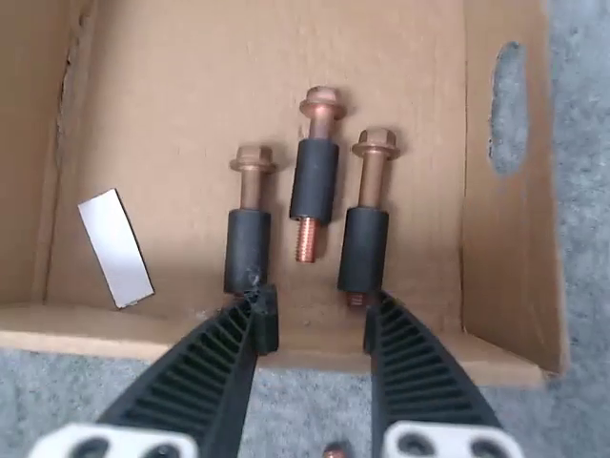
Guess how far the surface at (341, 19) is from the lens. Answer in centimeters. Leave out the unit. 20.9
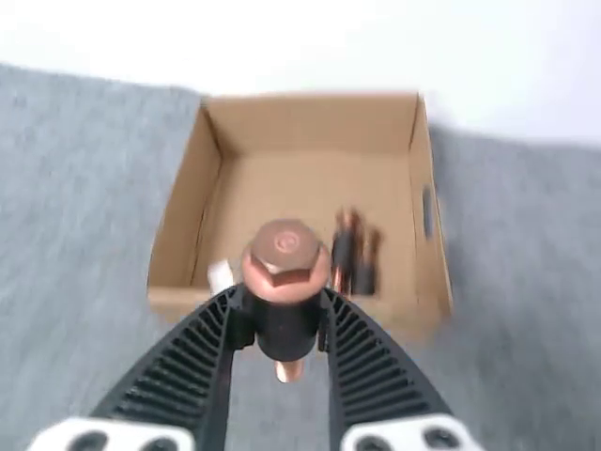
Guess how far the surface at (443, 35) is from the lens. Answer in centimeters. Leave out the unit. 35.1
